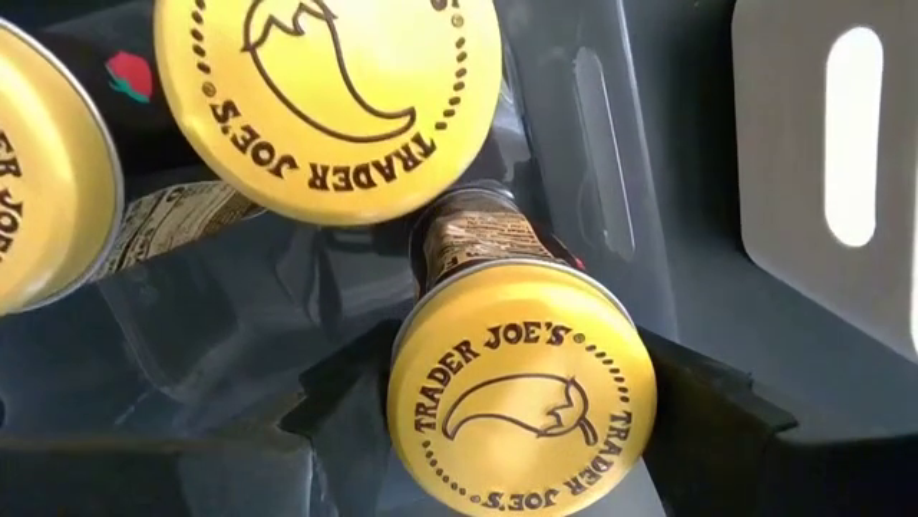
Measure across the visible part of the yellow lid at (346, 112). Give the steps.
Real span ≈ 4.4 cm
Edges: (174, 112), (494, 112)
Apparent span = 494 − 174 = 320 px
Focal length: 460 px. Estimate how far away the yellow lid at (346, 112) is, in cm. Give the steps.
Depth = focal length × real span ÷ apparent span = 460 × 4.4 ÷ 320 = 6.3 cm
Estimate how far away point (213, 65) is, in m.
0.061
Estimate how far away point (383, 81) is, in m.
0.063
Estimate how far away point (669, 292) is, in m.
0.199
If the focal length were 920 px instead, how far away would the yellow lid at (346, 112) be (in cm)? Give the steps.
Depth = focal length × real span ÷ apparent span = 920 × 4.4 ÷ 320 = 12.7 cm
